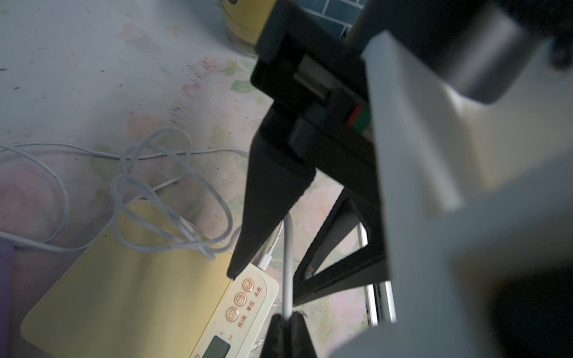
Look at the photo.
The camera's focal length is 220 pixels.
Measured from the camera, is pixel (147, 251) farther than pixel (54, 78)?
No.
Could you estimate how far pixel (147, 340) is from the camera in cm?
17.8
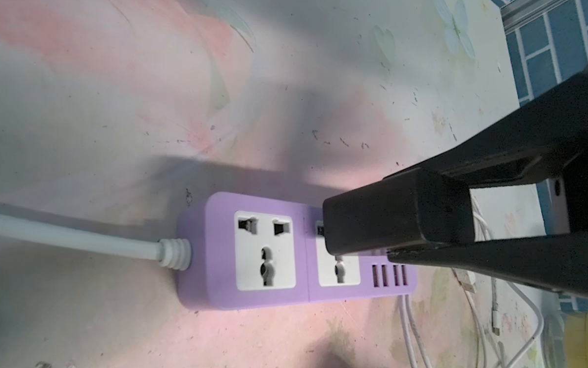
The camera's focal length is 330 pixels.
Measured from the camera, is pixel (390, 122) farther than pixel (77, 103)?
Yes.
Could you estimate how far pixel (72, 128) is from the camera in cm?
13.7
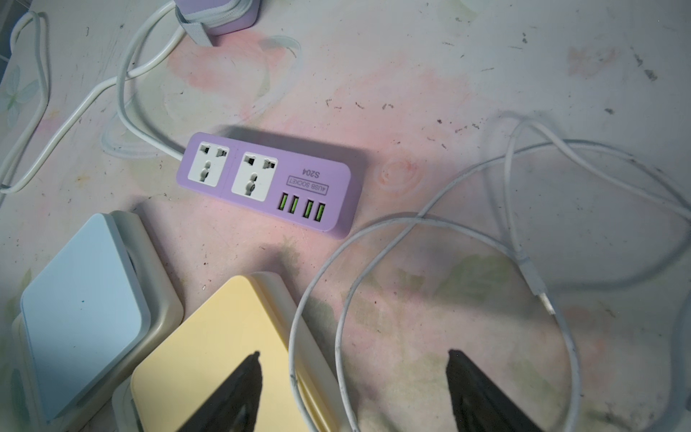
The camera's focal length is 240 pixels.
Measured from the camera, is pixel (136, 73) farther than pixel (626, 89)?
Yes.
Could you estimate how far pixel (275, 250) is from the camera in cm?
21.0
